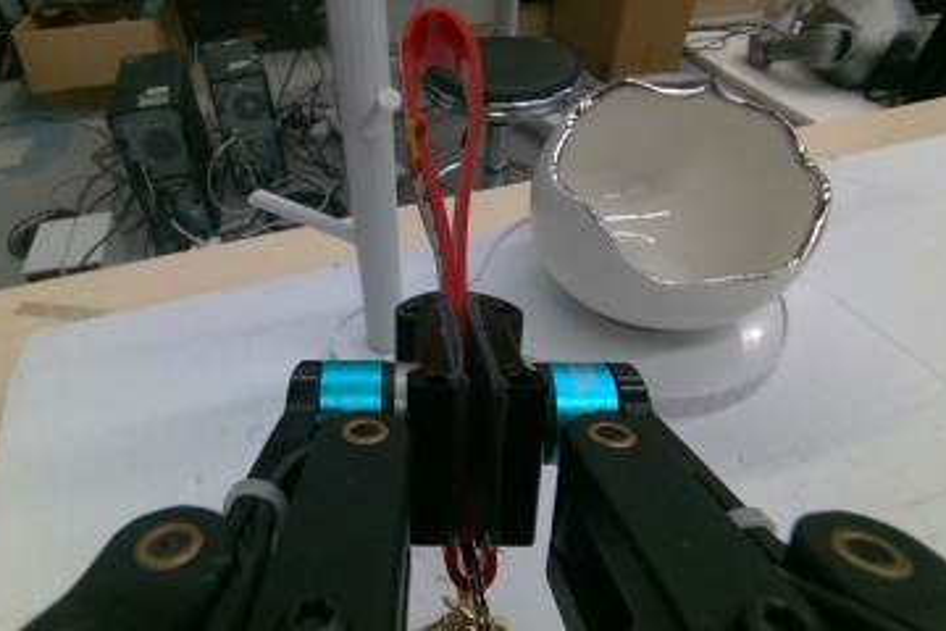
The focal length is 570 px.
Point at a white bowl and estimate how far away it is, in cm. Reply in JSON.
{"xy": [684, 195], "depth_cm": 32.8}
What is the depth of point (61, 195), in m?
1.728
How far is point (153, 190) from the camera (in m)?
1.418
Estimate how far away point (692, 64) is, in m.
2.204
